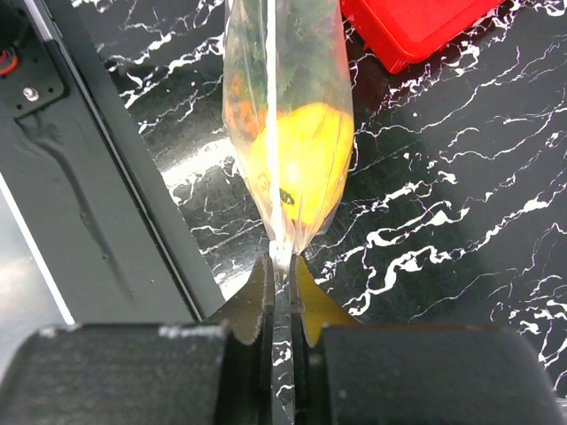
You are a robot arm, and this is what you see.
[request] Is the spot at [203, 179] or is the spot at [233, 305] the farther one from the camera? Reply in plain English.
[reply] The spot at [203, 179], by depth.
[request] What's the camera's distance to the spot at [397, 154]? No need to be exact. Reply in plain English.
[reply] That's 39 cm.
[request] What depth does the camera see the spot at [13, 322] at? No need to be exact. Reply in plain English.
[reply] I'd estimate 38 cm.
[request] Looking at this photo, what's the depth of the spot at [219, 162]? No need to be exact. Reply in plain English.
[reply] Around 39 cm.
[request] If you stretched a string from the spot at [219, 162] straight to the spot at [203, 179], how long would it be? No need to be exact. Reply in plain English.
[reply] It's about 3 cm.
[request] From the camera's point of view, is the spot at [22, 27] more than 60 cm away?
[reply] no
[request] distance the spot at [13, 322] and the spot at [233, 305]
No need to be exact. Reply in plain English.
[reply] 43 cm or so.
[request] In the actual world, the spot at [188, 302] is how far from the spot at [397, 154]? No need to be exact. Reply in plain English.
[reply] That's roughly 29 cm.
